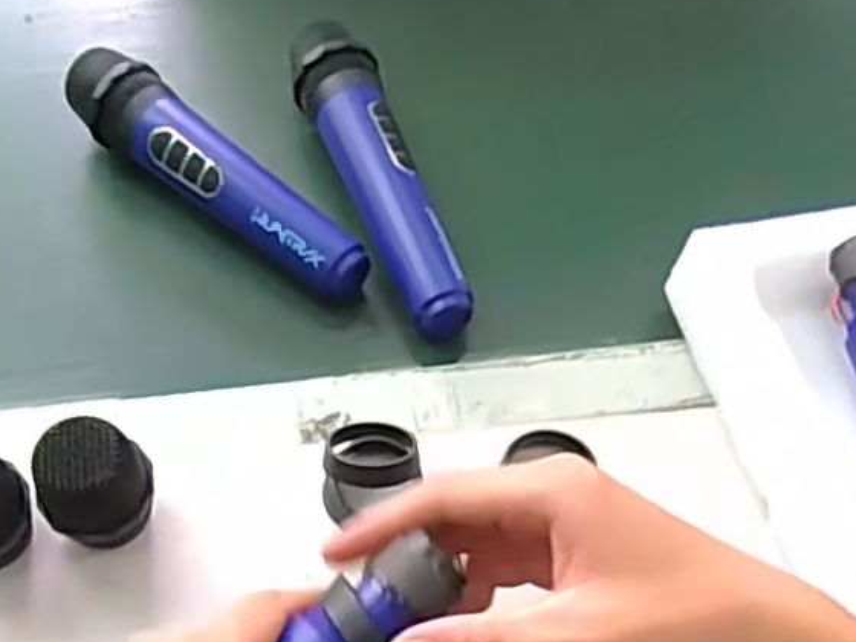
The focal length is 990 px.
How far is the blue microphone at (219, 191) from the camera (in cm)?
52.4
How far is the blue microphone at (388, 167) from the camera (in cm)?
52.0
